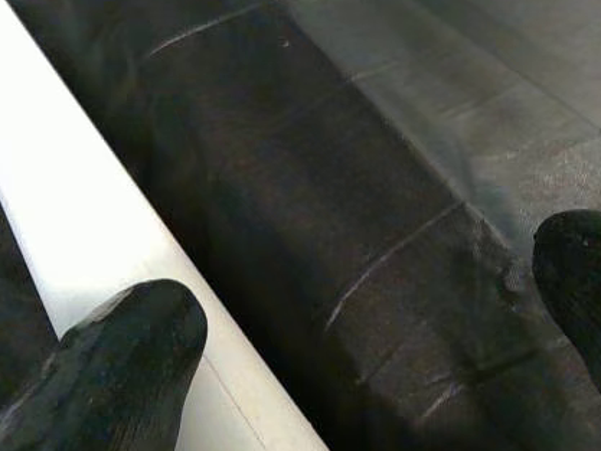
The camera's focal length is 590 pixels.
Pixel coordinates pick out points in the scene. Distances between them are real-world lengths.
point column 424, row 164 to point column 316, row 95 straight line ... 3.6 cm
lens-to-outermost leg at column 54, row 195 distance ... 12.7 cm
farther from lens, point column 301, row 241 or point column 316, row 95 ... point column 316, row 95
